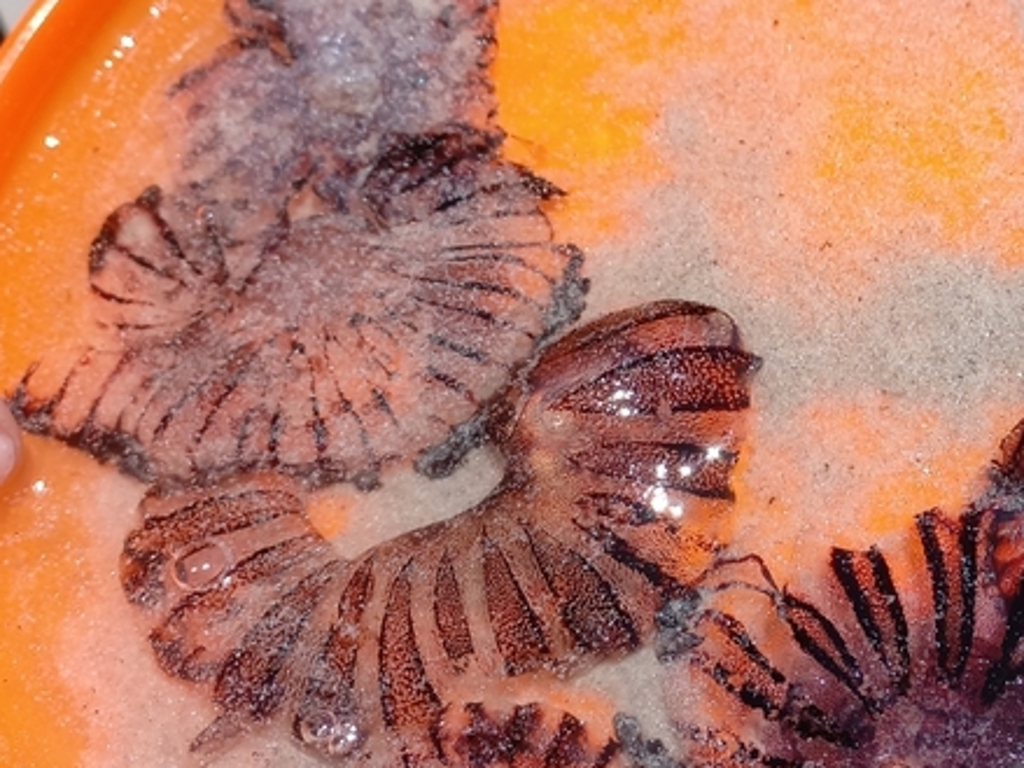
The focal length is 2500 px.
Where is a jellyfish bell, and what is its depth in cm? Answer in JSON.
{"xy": [470, 570], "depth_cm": 37.7}
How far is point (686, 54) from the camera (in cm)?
41.4
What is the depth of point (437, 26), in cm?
41.9
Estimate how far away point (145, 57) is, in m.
0.42
